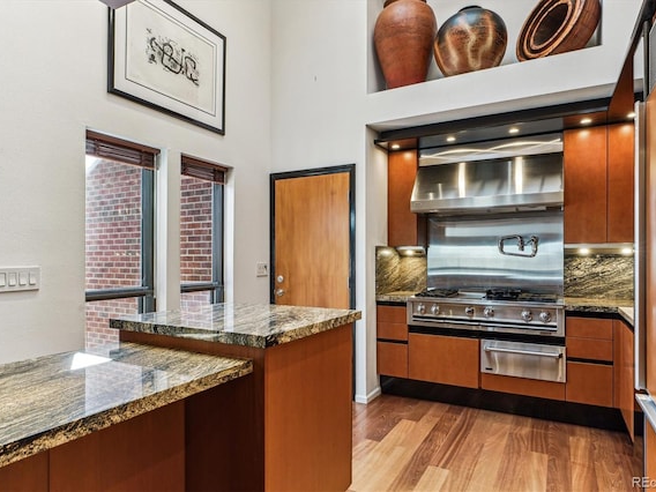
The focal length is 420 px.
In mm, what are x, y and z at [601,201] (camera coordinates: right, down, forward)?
(2047, -333, 3129)

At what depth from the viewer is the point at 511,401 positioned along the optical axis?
3295mm

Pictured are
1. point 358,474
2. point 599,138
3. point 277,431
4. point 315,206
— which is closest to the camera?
point 277,431

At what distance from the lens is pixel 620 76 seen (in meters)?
2.44

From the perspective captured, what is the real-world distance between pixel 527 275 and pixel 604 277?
576mm

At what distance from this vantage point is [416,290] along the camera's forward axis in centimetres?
418

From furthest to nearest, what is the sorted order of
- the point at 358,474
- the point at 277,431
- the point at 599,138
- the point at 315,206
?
the point at 315,206 > the point at 599,138 > the point at 358,474 > the point at 277,431

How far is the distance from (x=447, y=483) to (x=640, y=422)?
3.53ft

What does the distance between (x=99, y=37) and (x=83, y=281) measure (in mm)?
1462

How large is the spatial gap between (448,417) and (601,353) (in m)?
1.17

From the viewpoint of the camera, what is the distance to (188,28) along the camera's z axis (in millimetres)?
3156

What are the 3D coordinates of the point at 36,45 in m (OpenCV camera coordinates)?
(-1.55, -1.06, 2.28)

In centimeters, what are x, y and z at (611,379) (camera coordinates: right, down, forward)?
(195, 92, 287)

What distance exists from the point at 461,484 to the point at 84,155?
2.82m

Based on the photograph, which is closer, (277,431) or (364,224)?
(277,431)

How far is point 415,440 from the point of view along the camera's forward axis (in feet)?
9.19

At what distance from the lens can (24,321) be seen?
2.22m

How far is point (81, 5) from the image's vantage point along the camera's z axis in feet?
8.14

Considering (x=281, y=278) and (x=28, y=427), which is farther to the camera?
(x=281, y=278)

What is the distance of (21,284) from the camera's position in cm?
220

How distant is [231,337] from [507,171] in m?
2.79

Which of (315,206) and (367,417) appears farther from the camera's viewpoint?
(315,206)

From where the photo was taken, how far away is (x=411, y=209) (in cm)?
369
